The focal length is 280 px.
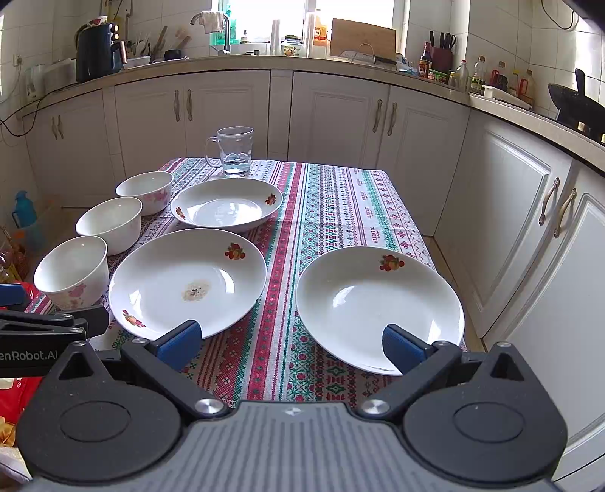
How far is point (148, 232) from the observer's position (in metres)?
0.406

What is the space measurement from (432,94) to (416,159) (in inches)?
11.99

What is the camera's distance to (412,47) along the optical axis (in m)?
1.108

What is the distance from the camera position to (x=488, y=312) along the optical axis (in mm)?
788

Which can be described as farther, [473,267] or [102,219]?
[473,267]

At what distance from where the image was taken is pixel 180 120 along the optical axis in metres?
1.047

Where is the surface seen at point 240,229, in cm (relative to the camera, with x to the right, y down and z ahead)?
(-7.3, -4.2, 38.1)

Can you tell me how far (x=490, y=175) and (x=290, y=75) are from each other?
83.8cm

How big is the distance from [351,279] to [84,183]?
5.352 feet

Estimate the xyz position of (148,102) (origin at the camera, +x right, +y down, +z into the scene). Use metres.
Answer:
(-0.643, -0.697, 0.987)

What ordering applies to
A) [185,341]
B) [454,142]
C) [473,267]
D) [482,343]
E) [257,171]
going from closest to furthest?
[185,341] → [257,171] → [482,343] → [473,267] → [454,142]

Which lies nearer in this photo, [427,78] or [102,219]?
[102,219]

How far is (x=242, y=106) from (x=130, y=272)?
95.1cm

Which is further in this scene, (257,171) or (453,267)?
(453,267)

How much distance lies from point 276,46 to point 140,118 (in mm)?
782

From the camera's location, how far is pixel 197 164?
647 mm

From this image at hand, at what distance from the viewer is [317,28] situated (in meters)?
1.122

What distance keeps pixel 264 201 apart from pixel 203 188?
0.376 ft

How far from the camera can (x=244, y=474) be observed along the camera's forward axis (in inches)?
1.46

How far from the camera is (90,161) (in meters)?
1.159

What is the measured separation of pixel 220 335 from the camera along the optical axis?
0.881 ft

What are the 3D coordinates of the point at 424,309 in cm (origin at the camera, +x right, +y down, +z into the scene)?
(15.1, 5.7, 29.8)

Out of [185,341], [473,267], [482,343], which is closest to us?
[185,341]
